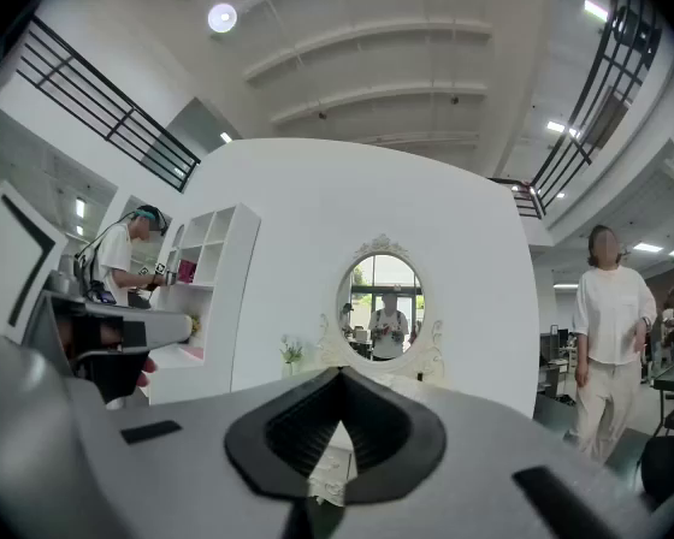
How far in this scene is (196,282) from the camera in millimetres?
1128

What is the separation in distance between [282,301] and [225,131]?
17.154 feet

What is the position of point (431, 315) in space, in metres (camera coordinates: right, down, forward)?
(0.448, 0.216, 0.783)

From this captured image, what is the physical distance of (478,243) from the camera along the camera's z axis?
0.852 meters

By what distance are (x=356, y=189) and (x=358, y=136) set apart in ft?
12.997

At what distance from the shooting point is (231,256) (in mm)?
1159

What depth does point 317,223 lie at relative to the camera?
1.199m

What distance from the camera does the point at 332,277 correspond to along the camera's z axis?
3.362 ft

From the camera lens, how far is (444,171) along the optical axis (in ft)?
3.545

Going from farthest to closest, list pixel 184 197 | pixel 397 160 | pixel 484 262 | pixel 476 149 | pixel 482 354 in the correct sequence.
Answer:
pixel 476 149
pixel 184 197
pixel 397 160
pixel 484 262
pixel 482 354

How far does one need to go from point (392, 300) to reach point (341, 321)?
29.8cm

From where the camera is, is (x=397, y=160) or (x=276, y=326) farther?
(x=397, y=160)

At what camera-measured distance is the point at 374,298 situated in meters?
0.941

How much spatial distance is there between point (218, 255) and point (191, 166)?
10.047 ft

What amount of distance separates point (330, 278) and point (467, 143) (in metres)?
5.159

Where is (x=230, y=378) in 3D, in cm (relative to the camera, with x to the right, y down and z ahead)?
(-74.6, 74.9, 103.5)

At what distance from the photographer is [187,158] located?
292.4 cm

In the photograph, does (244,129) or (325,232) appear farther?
(244,129)

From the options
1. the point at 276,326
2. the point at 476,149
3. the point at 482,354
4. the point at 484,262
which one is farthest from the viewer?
the point at 476,149

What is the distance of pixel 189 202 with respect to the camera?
2.107 meters

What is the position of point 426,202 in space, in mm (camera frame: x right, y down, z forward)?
(551, -418, 1025)

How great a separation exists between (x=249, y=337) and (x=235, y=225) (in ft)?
2.593
